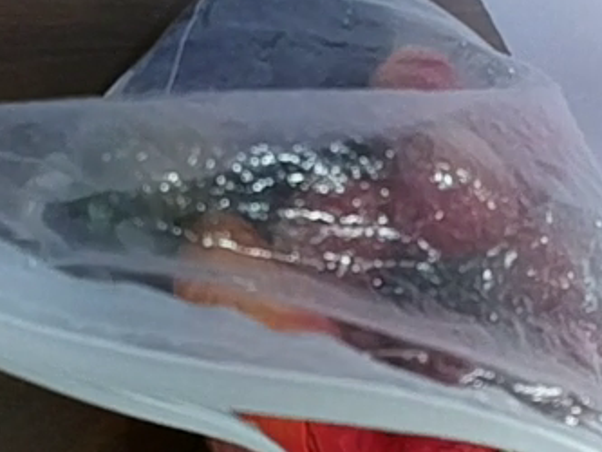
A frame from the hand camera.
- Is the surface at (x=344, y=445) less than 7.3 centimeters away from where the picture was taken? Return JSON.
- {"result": false}
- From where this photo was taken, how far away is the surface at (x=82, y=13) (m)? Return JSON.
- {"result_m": 0.205}
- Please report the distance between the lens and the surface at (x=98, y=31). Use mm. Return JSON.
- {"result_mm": 209}
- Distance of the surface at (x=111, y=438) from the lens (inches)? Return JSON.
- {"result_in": 6.3}
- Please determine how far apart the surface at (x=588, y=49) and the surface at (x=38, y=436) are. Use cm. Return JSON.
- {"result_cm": 64.8}
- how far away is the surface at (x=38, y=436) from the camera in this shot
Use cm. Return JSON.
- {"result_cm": 14.5}
